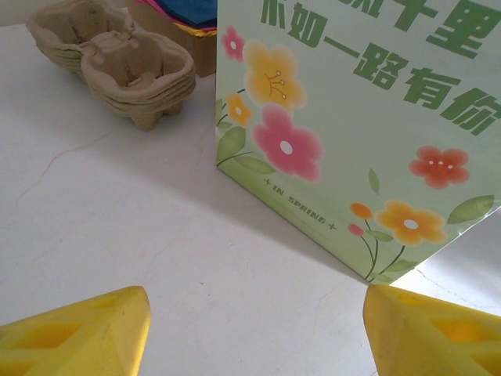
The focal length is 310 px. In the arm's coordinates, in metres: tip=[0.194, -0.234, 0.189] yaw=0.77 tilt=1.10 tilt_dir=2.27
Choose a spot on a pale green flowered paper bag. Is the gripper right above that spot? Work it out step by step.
Pale green flowered paper bag: at (352, 117)
Going straight down, the gripper lands at: (228, 371)
Offset right in the image ≈ 0.063 m
Offset up in the image ≈ 0.115 m
Image right, in the arm's axes = (cos(yaw), sin(yaw)) = (cos(0.77), sin(0.77)) = (0.718, 0.696)
Image up, in the arm's axes = (-sin(yaw), cos(yaw)) = (-0.696, 0.718)
Move = offset right × image right + offset up × image up = 0.063 × (0.718, 0.696) + 0.115 × (-0.696, 0.718) = (-0.035, 0.126) m
Goal = tip + move = (0.194, -0.234) + (-0.035, 0.126) = (0.159, -0.108) m
Distance to move = √((-0.035)² + 0.126²) = 0.131 m
Lined up (within 0.02 m)? 0.131 ≥ 0.02, so no
